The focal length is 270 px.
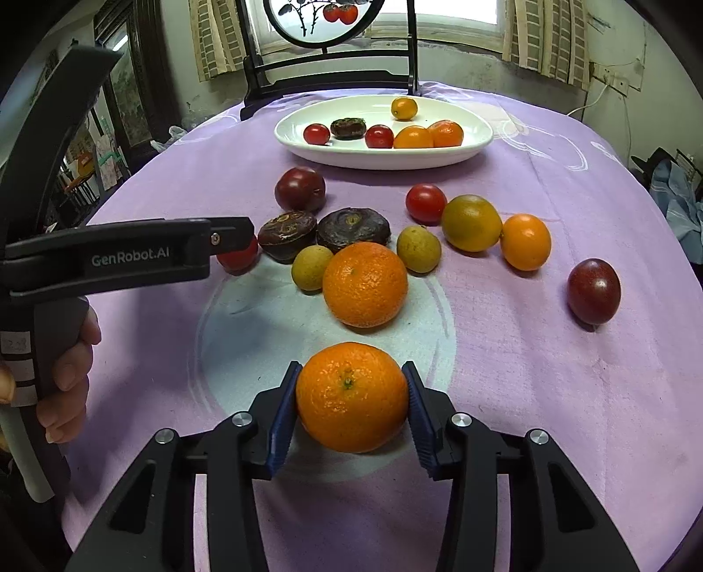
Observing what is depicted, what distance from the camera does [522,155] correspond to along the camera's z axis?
0.826ft

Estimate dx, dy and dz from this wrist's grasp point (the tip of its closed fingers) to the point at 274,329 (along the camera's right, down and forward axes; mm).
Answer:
(-46, -19, 21)

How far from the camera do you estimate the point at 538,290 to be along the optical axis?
149mm

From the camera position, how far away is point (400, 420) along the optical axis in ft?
0.31

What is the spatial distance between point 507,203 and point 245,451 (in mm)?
254

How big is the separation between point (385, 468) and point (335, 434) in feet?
0.12

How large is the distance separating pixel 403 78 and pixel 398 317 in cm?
48.3

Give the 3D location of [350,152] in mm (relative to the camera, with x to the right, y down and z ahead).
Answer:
(-2, -120, 197)

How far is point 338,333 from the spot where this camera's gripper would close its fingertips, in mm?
26

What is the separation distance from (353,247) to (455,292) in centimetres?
6.7

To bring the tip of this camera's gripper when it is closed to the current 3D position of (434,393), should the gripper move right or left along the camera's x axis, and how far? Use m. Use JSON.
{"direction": "right", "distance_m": 0.029}

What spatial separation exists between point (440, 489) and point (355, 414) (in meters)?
0.06

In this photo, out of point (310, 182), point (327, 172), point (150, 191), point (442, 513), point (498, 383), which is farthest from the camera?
point (150, 191)

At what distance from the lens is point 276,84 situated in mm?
439

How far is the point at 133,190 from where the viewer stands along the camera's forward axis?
1.017 ft

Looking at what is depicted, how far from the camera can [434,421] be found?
0.250 feet

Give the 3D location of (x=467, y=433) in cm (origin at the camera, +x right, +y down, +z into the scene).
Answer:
(3.4, 3.9, 6.8)

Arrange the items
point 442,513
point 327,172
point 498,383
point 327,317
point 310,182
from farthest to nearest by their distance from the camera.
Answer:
point 327,172 > point 310,182 > point 327,317 > point 498,383 > point 442,513

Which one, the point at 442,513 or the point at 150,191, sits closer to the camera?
the point at 442,513

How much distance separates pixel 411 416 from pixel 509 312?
92 millimetres

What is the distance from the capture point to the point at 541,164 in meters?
0.24

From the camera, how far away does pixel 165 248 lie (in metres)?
0.07

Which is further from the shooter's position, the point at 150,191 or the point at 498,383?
the point at 150,191

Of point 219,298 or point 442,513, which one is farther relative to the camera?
point 219,298

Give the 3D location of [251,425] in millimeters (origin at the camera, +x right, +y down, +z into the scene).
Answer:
(-31, 38, 72)

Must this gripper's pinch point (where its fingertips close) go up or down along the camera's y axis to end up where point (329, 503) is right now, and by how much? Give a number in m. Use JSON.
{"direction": "down", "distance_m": 0.053}

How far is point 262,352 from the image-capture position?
142 millimetres
